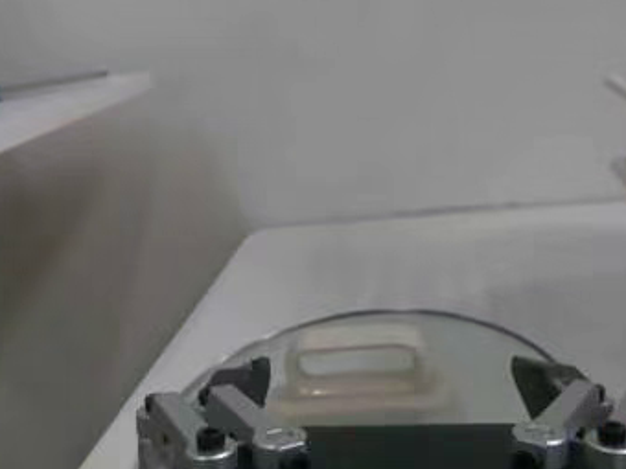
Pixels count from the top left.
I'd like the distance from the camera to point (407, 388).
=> Approx. 36 cm.
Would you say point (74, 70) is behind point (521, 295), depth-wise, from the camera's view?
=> Yes.
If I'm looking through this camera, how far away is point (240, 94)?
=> Approx. 71 cm.
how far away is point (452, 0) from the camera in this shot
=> Approx. 64 cm.
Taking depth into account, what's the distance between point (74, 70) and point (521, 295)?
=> Approx. 57 cm.
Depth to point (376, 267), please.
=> Approx. 61 cm.
